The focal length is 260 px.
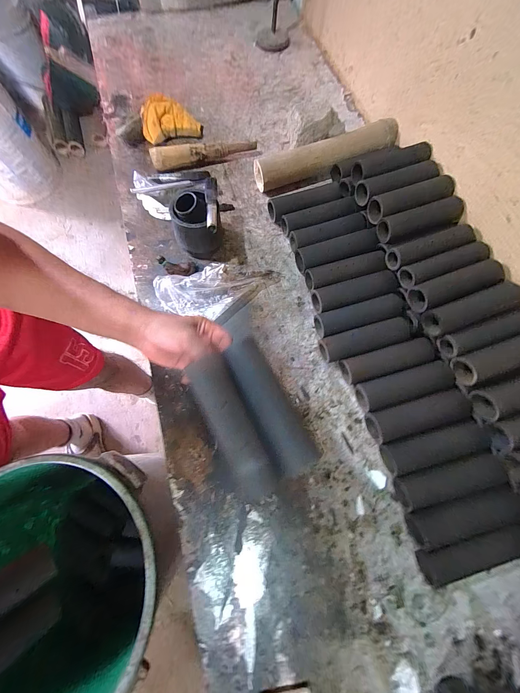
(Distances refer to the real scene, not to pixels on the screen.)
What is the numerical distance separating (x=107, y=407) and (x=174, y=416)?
683 mm

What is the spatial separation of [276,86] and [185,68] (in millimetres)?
298

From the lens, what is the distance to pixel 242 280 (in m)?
0.584

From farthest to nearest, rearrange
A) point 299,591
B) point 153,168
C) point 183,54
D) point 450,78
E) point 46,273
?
point 183,54
point 153,168
point 450,78
point 299,591
point 46,273

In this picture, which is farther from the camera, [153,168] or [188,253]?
[153,168]

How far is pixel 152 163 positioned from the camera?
0.681m

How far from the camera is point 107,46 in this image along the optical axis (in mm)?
846

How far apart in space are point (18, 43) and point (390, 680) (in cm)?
249.2

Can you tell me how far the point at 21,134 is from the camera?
3.501 ft

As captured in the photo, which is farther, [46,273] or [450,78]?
[450,78]

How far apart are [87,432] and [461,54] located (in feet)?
4.658

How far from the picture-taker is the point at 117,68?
80.2 cm

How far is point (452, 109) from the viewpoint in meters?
0.544

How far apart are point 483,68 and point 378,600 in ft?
3.156

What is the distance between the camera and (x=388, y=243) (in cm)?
57.3

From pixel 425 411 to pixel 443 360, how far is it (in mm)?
112

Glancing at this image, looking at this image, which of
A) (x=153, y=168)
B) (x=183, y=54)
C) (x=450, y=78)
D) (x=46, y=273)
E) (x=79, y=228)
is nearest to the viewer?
(x=46, y=273)

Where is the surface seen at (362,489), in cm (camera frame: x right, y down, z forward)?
(19.0, 26.5, 47.6)

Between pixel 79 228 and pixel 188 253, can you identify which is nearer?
pixel 188 253

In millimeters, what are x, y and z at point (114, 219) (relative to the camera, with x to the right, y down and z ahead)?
(-715, -626, 1262)

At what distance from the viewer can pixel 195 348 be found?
0.327m

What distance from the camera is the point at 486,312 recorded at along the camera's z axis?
49.4 cm

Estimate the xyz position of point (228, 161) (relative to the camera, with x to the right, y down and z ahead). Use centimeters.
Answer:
(-8.6, -51.1, 70.8)
